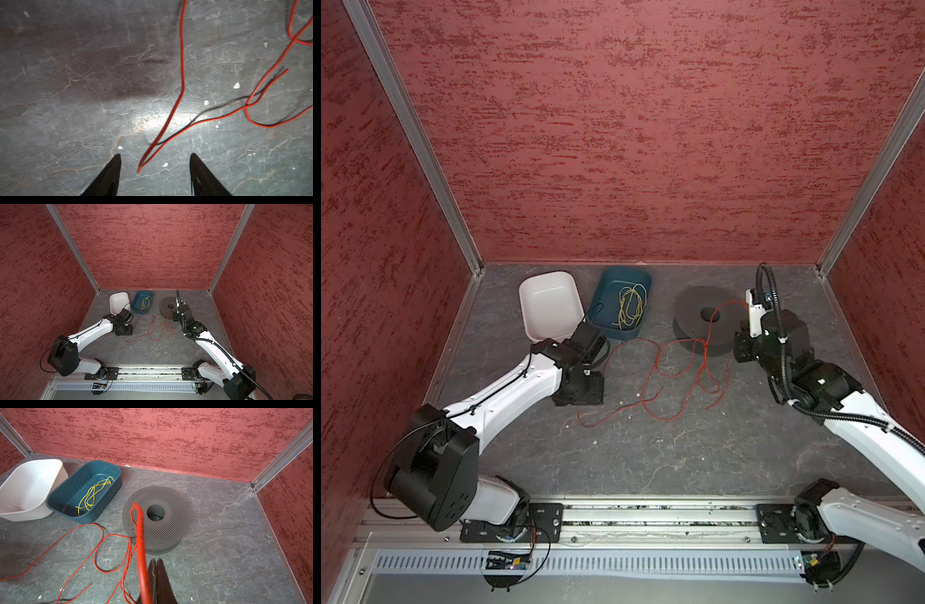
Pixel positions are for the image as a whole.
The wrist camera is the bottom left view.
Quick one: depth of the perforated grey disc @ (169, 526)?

~307 millimetres

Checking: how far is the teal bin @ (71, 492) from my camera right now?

~418 millimetres

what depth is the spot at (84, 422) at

~448 millimetres

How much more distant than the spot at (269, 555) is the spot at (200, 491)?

~135 millimetres

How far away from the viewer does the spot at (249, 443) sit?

~407 millimetres

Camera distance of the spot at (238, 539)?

~361 millimetres

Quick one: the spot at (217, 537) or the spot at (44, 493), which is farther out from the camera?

the spot at (44, 493)

